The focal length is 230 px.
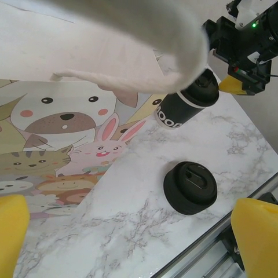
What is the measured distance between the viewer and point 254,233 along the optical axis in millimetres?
81

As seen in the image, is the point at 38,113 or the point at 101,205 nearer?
the point at 38,113

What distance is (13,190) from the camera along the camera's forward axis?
0.616ft

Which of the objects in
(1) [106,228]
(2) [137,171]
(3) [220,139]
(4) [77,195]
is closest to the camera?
(4) [77,195]

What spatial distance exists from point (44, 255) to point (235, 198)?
381mm

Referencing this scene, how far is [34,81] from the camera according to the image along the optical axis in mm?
82

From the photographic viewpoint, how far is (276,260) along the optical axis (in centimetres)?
6.9

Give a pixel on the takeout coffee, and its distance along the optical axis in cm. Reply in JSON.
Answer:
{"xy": [190, 101], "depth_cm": 40.4}

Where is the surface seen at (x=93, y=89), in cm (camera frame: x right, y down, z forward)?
(-2.0, -2.2, 9.8)

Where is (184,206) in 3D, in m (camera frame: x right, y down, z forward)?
(0.077, 0.114, 0.384)

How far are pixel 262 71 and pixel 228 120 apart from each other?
296 mm

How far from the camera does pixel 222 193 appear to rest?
47.0 cm

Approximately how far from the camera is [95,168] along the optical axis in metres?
0.185

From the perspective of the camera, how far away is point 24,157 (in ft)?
0.445

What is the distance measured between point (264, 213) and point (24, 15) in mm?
202

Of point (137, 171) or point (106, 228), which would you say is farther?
point (137, 171)

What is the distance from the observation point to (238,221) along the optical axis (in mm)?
92

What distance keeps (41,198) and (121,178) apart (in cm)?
17.4
